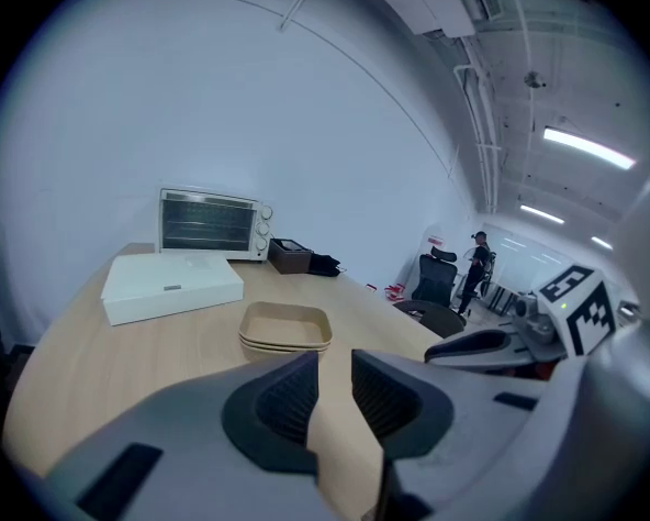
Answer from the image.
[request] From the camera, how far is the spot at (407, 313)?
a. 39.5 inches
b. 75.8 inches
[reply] a
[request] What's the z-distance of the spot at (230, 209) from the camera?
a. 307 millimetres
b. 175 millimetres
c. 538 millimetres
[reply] c
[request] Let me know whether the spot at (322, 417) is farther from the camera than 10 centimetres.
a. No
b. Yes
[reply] b
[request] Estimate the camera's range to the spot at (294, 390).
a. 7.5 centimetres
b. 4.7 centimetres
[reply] a
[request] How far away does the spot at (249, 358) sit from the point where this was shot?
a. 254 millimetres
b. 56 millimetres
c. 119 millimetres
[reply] a
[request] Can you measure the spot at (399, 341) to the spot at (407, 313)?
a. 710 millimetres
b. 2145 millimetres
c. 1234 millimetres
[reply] a
